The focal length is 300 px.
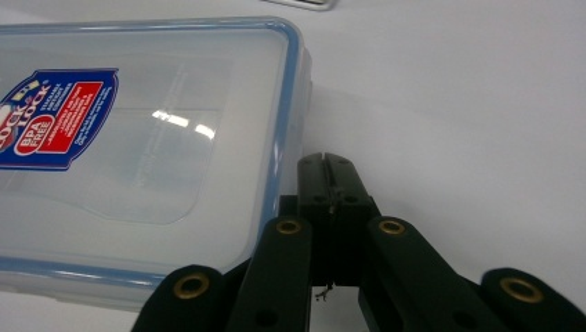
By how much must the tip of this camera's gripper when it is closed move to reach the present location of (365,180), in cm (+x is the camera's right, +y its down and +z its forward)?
(3.3, 0.2, 6.0)

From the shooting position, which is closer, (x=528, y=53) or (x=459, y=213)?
(x=459, y=213)

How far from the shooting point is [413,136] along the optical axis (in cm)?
18.3

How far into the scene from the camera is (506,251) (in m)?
0.147

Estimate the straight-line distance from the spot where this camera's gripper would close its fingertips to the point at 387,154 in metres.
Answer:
0.083

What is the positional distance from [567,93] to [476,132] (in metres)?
0.066

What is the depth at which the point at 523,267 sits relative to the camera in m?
0.142

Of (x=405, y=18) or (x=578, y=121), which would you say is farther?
(x=405, y=18)

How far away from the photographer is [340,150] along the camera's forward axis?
183mm

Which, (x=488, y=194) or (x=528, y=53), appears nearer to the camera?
(x=488, y=194)

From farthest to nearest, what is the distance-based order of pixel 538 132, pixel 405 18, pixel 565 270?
pixel 405 18 > pixel 538 132 > pixel 565 270

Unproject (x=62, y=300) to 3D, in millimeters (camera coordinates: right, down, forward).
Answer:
(-117, 69, 152)

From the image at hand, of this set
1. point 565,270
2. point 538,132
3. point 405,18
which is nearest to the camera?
point 565,270

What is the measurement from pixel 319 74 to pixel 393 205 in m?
0.107

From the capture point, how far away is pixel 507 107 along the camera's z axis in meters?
0.185

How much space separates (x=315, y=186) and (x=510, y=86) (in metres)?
0.178

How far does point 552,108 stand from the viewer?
18.1 cm

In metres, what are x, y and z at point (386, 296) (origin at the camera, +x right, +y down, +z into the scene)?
(0.020, 0.028, 0.064)

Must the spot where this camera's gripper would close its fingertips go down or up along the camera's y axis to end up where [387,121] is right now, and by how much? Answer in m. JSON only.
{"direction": "up", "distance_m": 0.035}

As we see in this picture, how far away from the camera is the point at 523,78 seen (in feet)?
0.636

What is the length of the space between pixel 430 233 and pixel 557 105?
0.389 feet

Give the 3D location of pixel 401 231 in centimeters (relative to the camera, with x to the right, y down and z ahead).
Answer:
(2.6, 1.6, 7.3)

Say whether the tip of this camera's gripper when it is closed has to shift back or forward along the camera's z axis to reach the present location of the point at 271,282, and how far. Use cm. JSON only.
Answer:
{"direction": "back", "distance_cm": 5.7}

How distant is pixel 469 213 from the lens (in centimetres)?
15.7

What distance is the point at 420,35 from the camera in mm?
222
